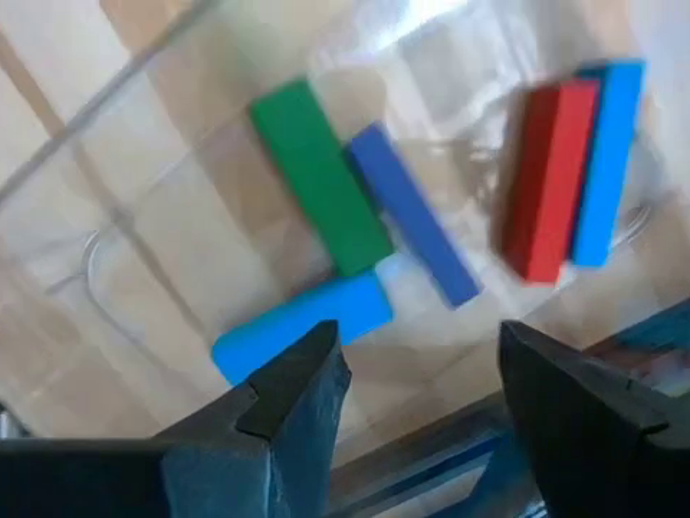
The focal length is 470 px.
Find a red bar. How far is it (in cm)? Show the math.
Location: (549, 176)
Edge pixels: (528, 280), (566, 80)
Size in pixels = sqrt((566 - 528)^2 + (280 - 80)^2) = 204 px
Physical size ≈ 7.3 cm
Depth = focal length * physical size / size in pixels = 470 * 7.3 / 204 = 16.8 cm
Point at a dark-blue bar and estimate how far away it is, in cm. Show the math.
Location: (413, 216)
Edge pixels: (360, 134), (465, 301)
Size in pixels = sqrt((465 - 360)^2 + (301 - 134)^2) = 197 px
Physical size ≈ 7.4 cm
Depth = focal length * physical size / size in pixels = 470 * 7.4 / 197 = 17.7 cm
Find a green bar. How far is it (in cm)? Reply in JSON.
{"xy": [321, 176], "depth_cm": 16.7}
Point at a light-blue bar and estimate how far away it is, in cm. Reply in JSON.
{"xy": [607, 140], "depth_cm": 16.4}
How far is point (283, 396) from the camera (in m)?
0.069
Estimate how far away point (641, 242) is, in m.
0.209
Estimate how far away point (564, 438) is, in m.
0.077
